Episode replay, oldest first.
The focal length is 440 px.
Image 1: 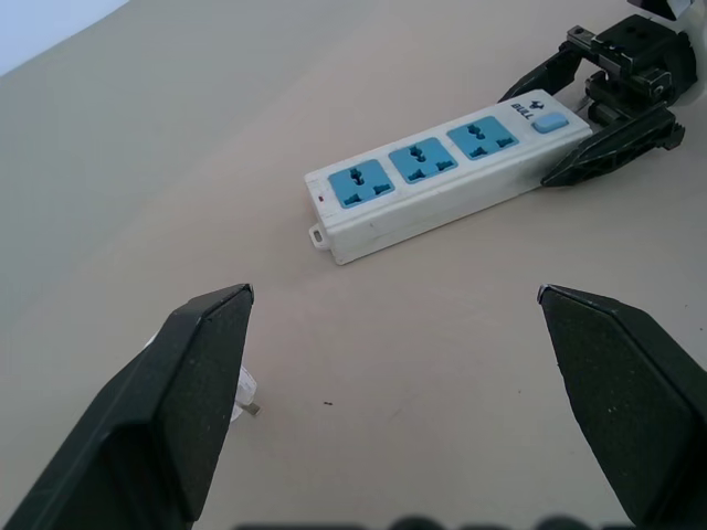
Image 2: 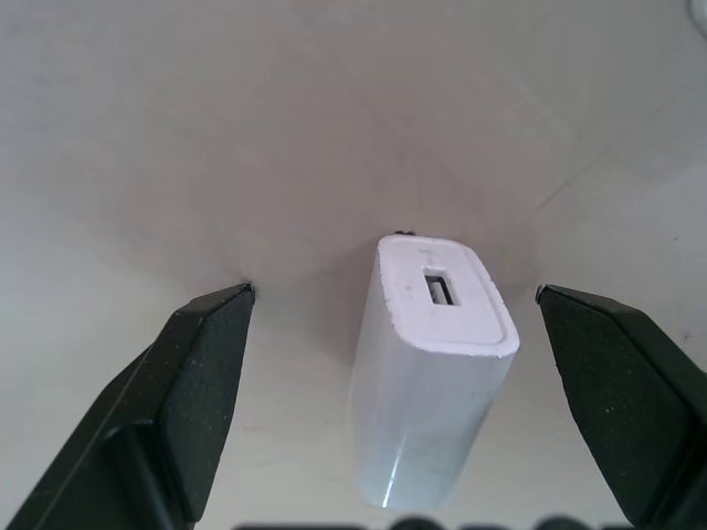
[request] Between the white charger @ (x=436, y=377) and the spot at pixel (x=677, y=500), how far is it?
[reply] ~3.8 centimeters
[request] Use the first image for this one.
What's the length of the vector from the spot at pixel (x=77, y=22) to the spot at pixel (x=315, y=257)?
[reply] ~56.1 centimeters
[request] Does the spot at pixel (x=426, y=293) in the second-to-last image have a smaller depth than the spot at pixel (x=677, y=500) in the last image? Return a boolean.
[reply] false
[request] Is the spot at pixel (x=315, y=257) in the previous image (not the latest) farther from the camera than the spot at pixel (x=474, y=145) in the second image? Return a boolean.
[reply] true
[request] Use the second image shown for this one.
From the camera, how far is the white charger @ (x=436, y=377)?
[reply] ~7.3 centimeters
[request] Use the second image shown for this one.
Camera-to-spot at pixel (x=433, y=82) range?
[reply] ~8.1 centimeters
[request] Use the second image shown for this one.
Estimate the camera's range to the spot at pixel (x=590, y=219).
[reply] ~9.8 centimeters
